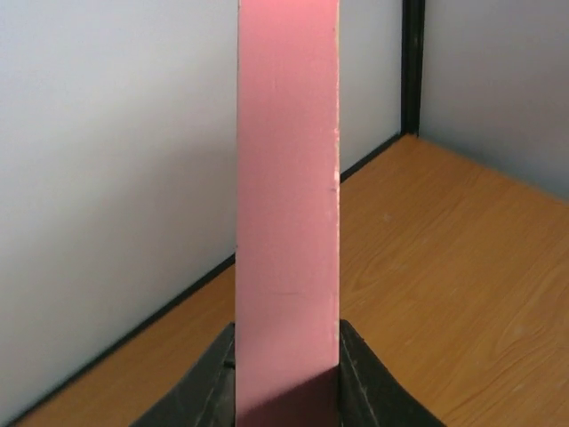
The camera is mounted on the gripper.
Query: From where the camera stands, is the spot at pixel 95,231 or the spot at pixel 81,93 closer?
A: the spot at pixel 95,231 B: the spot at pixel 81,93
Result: B: the spot at pixel 81,93
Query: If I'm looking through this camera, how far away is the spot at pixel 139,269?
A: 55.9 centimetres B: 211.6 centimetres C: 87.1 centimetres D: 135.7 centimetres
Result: A: 55.9 centimetres
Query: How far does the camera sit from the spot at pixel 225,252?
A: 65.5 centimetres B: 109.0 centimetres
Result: A: 65.5 centimetres
